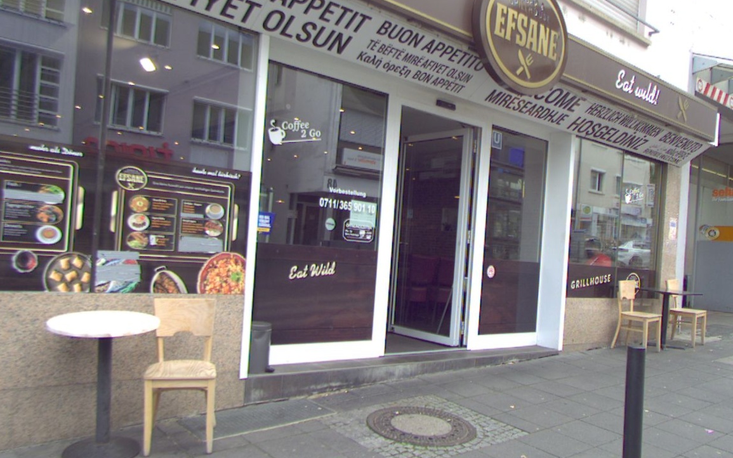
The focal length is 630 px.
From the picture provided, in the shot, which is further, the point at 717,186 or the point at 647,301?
the point at 717,186

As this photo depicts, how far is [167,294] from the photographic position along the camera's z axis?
13.9ft

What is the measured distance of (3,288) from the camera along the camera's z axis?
3.63 meters

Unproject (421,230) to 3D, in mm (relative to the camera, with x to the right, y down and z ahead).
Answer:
(1089, 31, 12387)

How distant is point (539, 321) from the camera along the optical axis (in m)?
7.28

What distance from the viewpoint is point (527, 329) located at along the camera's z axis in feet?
23.8

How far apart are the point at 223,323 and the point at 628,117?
17.6 feet

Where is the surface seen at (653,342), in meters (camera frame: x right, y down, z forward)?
(3.74, 1.43, 8.08)

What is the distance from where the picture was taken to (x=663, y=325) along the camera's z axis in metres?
8.51

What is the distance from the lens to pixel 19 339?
3.67 metres

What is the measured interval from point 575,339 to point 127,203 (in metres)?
5.33

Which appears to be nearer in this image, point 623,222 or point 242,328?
point 242,328

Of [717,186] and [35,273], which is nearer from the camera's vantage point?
[35,273]

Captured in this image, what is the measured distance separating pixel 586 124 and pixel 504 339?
100 inches

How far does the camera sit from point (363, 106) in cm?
763

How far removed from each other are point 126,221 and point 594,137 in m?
5.78

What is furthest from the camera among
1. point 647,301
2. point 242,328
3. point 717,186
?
point 717,186

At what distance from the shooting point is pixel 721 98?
986 cm

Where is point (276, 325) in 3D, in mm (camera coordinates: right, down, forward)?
(-722, 751, 5096)

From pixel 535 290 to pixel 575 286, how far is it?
1.62ft

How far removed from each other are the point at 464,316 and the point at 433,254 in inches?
68.5

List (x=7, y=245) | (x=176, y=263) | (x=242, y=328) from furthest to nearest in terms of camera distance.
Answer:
(x=242, y=328), (x=176, y=263), (x=7, y=245)

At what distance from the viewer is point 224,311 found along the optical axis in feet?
14.7
